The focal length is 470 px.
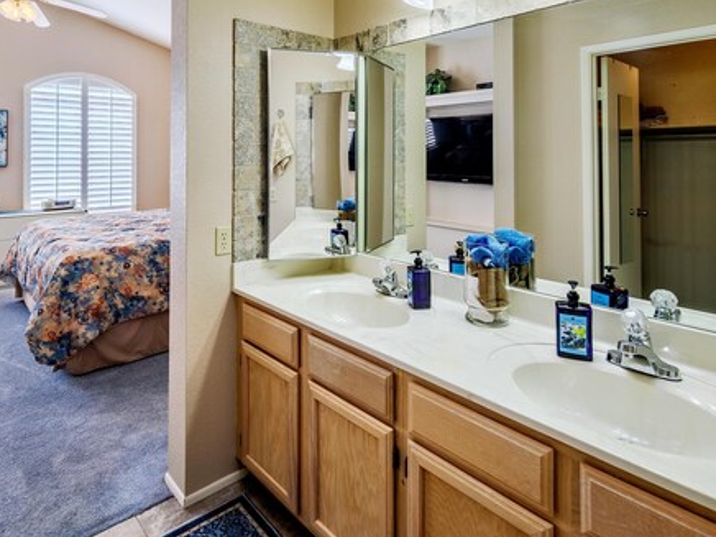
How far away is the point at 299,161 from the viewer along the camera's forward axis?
2.11m

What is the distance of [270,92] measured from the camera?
197cm

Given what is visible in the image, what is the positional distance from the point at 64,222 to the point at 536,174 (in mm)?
4274

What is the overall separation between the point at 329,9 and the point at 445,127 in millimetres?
916

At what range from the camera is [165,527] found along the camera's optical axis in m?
1.81

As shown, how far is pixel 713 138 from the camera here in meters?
1.32

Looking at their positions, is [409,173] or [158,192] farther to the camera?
[158,192]

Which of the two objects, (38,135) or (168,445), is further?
(38,135)

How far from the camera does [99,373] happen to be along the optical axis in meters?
3.11

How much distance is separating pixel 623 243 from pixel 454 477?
0.86 metres

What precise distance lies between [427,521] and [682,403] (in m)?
0.66

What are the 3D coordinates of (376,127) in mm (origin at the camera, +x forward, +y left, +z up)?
(2180, -79, 665)

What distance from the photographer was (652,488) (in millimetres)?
889

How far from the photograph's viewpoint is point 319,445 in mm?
1628

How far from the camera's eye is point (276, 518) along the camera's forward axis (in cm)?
190

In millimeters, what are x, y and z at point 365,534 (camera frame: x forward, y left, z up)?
(1476, -12, -796)

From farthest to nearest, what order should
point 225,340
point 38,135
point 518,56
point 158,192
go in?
point 158,192, point 38,135, point 225,340, point 518,56

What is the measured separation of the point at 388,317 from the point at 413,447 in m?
0.63

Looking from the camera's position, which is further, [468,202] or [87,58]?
[87,58]

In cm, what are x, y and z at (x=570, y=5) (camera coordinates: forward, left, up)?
(150, -66, 83)

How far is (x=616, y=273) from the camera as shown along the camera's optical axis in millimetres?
1512

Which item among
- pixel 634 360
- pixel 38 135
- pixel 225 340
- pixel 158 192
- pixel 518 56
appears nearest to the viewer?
pixel 634 360

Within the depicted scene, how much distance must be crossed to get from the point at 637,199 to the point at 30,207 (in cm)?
626
